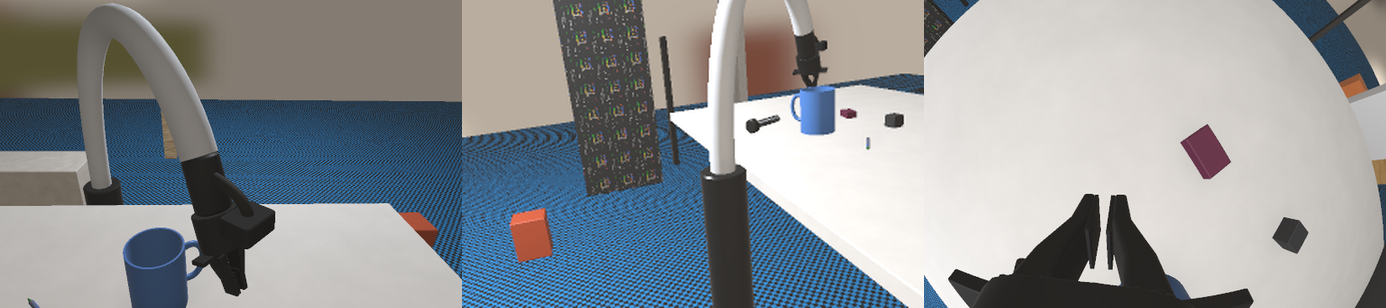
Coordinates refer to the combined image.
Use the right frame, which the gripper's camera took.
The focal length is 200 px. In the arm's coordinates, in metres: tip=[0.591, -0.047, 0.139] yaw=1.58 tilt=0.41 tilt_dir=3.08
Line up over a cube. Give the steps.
Cube: pixel (1290, 234)
Where the gripper would land: (1111, 197)
Gap right in the image: about 0.201 m
Gap up in the image: about -0.048 m
Image right, in the arm's axes = (cos(yaw), sin(yaw)) = (cos(1.58), sin(1.58)) = (-0.009, 1.000)
Image up, in the arm's axes = (-sin(yaw), cos(yaw)) = (-1.000, -0.009)
Move = gap right * image right + gap up * image up = 0.201 * (-0.009, 1.000) + (-0.048) * (-1.000, -0.009) = (0.046, 0.201) m
New position = tip + move = (0.591, -0.047) + (0.046, 0.201) = (0.637, 0.154) m
Distance to move = sqrt(0.046^2 + 0.201^2) = 0.206 m
Lined up before the move (within 0.02 m)? 0.206 >= 0.02, so no
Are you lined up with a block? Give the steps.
Block: pixel (1206, 152)
Where the gripper would land: (1111, 197)
Gap right in the image: about 0.086 m
Gap up in the image: about 0.042 m
Image right, in the arm's axes = (cos(yaw), sin(yaw)) = (cos(1.58), sin(1.58)) = (-0.009, 1.000)
Image up, in the arm's axes = (-sin(yaw), cos(yaw)) = (-1.000, -0.009)
Move = gap right * image right + gap up * image up = 0.086 * (-0.009, 1.000) + 0.042 * (-1.000, -0.009) = (-0.043, 0.086) m
New position = tip + move = (0.591, -0.047) + (-0.043, 0.086) = (0.548, 0.039) m
Distance to move = sqrt((-0.043)^2 + 0.086^2) = 0.096 m
Lined up (within 0.02 m)? 0.096 >= 0.02, so no
